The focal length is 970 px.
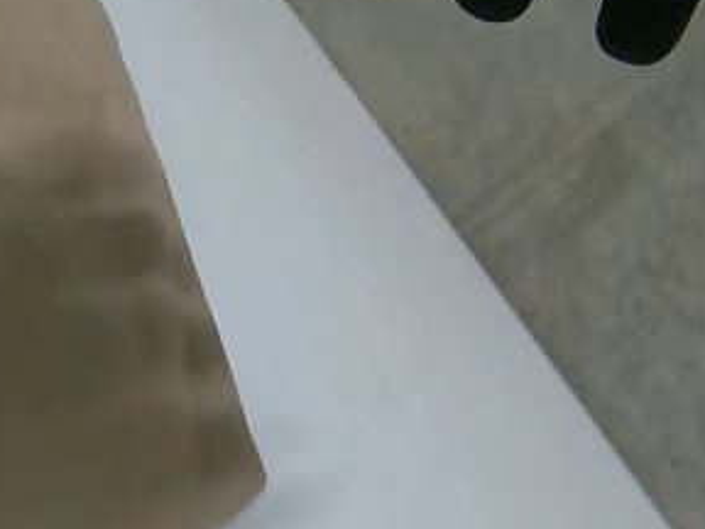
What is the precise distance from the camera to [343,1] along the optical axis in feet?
2.549

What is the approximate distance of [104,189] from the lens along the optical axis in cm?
21.7

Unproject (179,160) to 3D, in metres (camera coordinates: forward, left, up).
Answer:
(0.454, 0.082, 0.049)

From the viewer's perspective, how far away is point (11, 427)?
0.616 feet

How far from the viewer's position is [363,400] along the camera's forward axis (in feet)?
1.395

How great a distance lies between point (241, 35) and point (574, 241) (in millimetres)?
262

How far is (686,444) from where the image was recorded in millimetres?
644

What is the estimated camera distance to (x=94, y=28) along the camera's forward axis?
9.61 inches

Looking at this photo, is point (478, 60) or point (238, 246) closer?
point (238, 246)

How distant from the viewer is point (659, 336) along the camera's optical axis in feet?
2.150

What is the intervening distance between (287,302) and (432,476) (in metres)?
0.099

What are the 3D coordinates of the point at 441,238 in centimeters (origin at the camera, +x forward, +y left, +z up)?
(67.7, -5.8, 1.6)

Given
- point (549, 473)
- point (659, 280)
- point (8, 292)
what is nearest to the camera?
point (8, 292)

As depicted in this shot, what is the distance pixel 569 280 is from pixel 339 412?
0.323 metres

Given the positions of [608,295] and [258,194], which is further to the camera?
[608,295]

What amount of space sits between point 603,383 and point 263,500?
0.400 metres

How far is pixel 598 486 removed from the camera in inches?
23.07

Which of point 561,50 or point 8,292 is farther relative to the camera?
point 561,50

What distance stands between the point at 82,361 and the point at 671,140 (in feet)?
1.732

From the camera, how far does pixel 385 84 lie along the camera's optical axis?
758 mm

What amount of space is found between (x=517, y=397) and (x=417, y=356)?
0.347 ft

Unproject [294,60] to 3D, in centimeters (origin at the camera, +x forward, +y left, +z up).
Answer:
(70.6, 4.3, 14.5)

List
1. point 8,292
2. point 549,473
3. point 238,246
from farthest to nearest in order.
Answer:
point 549,473
point 238,246
point 8,292
